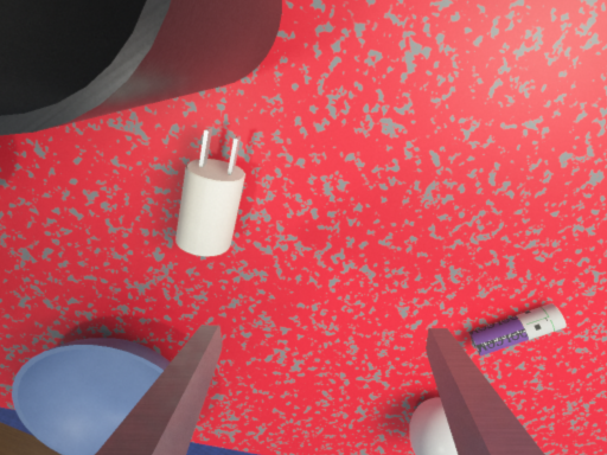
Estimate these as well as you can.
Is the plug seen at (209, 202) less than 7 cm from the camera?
no
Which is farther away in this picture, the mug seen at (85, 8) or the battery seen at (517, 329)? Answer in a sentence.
For the mug seen at (85, 8) versus the battery seen at (517, 329), the deeper object is the battery.
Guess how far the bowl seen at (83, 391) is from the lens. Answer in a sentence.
From the viewpoint of this photo, the bowl seen at (83, 391) is 24.2 cm away.
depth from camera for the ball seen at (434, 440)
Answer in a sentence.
The estimated depth of the ball seen at (434, 440) from the camera is 20.6 cm.
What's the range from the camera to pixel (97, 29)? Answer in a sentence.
The camera sees pixel (97, 29) at a depth of 13.1 cm.
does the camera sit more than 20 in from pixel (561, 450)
no
